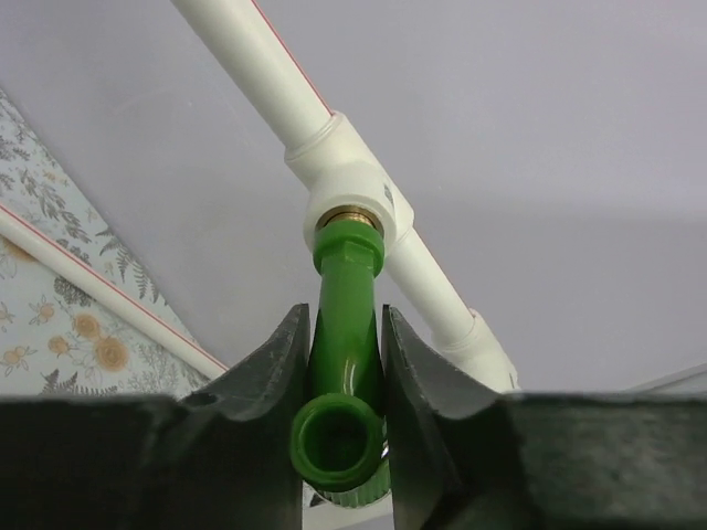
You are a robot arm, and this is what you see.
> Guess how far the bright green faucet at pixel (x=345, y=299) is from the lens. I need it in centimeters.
13.5
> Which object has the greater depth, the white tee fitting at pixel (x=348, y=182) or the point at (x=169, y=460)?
white tee fitting at pixel (x=348, y=182)
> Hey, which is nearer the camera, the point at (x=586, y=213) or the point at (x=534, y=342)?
point at (x=586, y=213)
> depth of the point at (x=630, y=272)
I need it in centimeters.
47.8
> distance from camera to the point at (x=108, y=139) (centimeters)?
52.8
